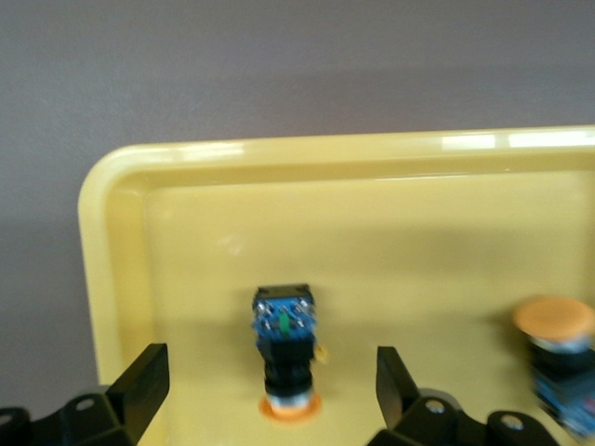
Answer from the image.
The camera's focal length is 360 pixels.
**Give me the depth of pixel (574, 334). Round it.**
20 cm

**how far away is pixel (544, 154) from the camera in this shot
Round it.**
20 cm

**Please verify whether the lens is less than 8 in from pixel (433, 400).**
Yep

